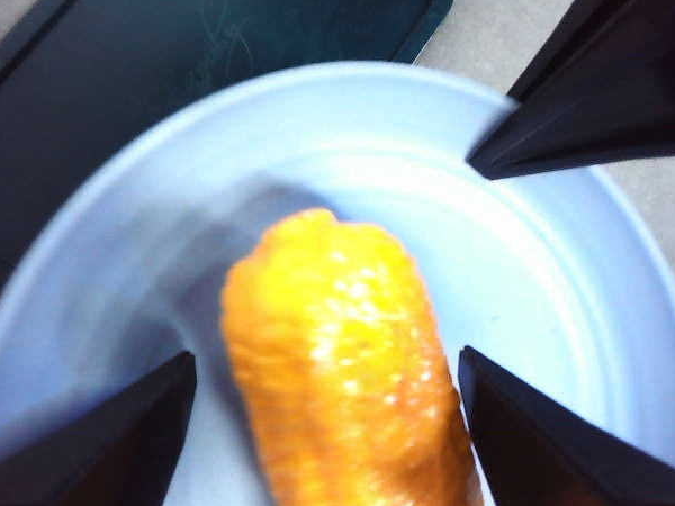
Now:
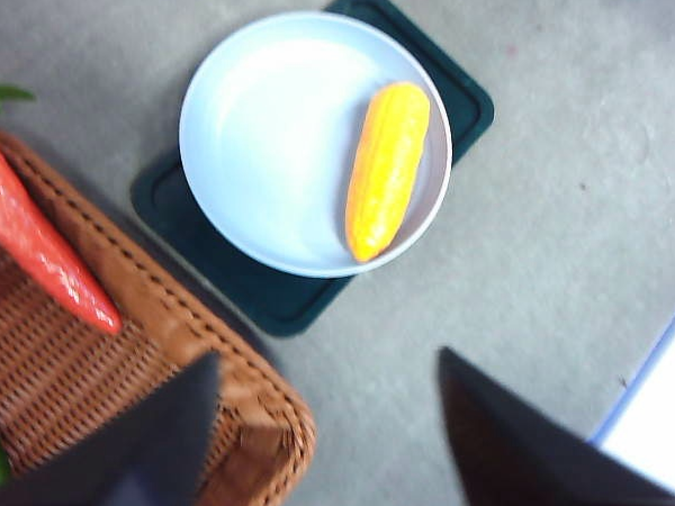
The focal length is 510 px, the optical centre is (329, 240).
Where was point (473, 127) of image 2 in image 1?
[423, 19]
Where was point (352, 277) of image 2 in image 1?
hidden
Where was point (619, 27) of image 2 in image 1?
out of view
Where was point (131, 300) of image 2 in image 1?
out of view
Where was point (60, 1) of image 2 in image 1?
out of view
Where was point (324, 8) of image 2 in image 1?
out of view
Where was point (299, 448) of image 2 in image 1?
out of view
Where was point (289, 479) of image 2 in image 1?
out of view
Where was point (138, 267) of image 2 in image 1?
out of view
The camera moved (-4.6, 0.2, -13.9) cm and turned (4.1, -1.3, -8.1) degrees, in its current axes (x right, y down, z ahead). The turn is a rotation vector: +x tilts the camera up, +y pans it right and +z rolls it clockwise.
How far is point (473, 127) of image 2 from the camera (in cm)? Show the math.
In image 1: (423, 19)
Lens distortion: small
Corrected for the turn = (423, 19) rotated by (-4.1, 1.3, 8.1) degrees = (459, 76)
Shift in y = 76 - 127 = -51 px
Pixels from centre = 76 - 240 = -164 px
Depth = (focal length * move down - pixels from centre * move ahead) / shift = (510 * 0.2 - (-164) * (-13.9)) / (-51) = (102 - 2279.6) / (-51) = -2177.6 / (-51) = 42.7 cm
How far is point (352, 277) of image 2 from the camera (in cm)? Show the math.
In image 1: hidden, so can't triangulate
Estimated depth: about 38.9 cm
